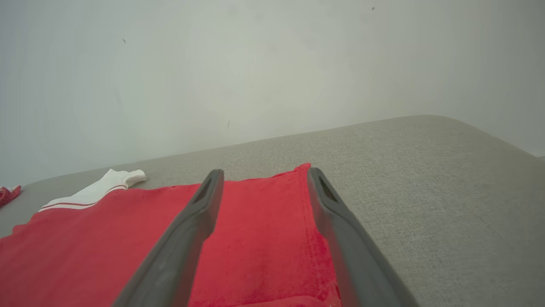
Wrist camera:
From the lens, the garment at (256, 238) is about 203 mm away.
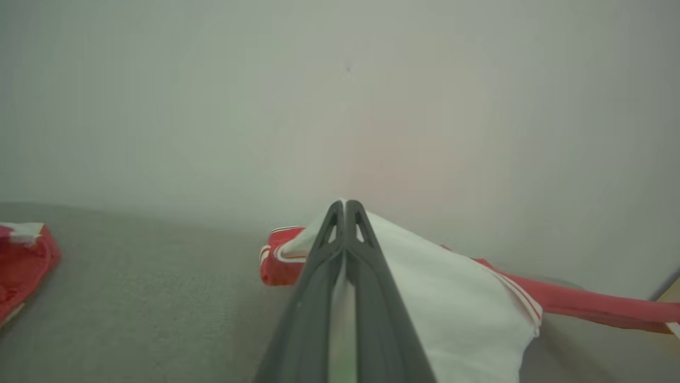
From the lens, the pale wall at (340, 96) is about 439 mm away.
